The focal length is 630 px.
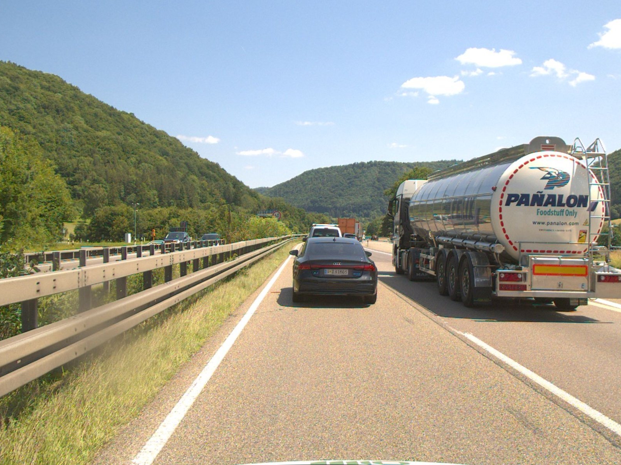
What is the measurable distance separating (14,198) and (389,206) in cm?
3804

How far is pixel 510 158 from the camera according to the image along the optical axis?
505 inches

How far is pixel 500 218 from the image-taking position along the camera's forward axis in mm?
11867

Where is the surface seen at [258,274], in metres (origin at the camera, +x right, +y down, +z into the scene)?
(-1.61, 1.26, 19.51)

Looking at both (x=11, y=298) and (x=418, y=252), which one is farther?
(x=418, y=252)

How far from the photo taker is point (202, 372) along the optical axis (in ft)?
22.5

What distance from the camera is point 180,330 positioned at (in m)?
8.58

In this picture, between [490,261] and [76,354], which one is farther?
[490,261]

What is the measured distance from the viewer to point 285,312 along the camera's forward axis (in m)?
11.9

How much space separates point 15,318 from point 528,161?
9.09 m

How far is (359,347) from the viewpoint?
8.38 m

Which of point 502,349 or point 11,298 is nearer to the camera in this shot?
point 11,298

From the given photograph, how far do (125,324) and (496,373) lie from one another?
4097mm

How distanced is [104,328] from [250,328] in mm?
3855

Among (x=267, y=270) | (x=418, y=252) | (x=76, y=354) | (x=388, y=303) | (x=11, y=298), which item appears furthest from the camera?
(x=267, y=270)

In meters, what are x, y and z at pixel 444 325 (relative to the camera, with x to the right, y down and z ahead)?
(2.26, 1.49, 10.47)

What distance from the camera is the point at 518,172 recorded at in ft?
38.2

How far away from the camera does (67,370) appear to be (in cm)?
606

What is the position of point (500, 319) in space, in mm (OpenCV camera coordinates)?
(3464, 1524, 11350)

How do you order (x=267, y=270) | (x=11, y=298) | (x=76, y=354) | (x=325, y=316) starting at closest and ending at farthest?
(x=11, y=298) < (x=76, y=354) < (x=325, y=316) < (x=267, y=270)

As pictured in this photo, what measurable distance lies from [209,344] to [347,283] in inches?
183

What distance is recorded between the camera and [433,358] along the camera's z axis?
7.73 m

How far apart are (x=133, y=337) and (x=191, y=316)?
2245 millimetres
